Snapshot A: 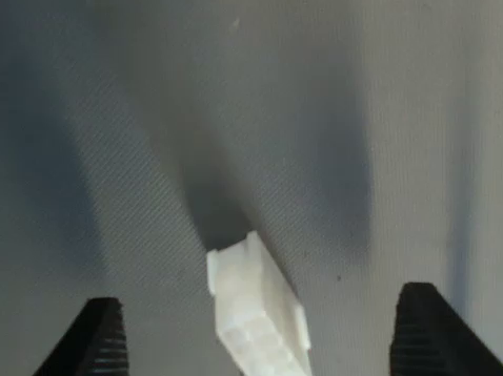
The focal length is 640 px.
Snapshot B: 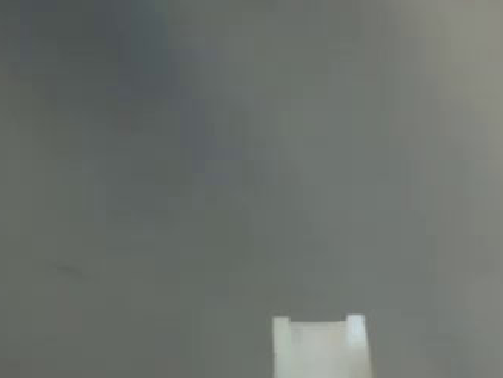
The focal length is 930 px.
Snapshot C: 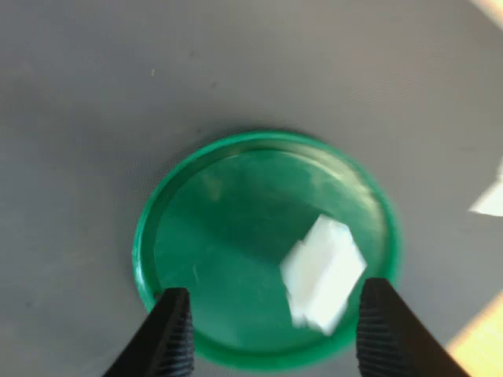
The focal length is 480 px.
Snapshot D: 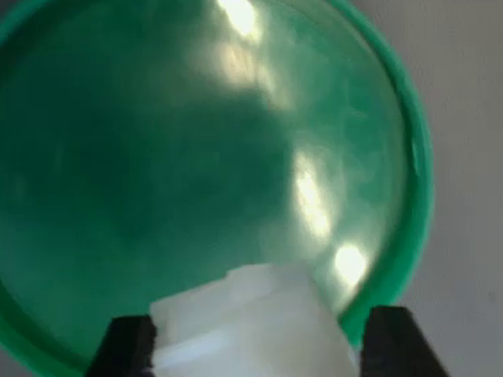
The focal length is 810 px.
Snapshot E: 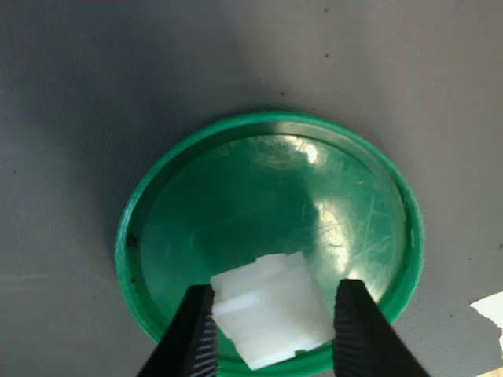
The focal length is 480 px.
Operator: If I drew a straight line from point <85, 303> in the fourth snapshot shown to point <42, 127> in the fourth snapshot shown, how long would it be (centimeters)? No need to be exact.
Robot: 4 cm
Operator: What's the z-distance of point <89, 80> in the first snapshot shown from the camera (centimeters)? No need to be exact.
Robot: 11 cm
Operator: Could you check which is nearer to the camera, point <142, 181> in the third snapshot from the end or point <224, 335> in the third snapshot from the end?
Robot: Point <142, 181> in the third snapshot from the end
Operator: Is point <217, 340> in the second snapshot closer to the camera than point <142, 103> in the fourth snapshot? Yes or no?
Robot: No
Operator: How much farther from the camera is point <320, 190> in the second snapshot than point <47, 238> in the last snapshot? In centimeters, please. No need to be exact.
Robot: 3 cm
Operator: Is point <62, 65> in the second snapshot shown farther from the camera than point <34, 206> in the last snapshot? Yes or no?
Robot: Yes
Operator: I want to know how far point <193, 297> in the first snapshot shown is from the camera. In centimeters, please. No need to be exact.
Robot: 14 cm
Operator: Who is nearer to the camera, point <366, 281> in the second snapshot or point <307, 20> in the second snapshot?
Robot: Point <307, 20> in the second snapshot
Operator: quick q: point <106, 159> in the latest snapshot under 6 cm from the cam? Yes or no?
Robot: No
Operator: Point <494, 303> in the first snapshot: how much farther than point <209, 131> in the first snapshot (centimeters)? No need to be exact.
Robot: 3 cm
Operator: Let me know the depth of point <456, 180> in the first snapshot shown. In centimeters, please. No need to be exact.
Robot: 13 cm
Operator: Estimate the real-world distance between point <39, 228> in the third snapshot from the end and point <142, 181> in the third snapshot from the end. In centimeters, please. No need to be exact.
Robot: 3 cm
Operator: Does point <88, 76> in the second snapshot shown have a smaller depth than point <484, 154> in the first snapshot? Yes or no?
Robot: No
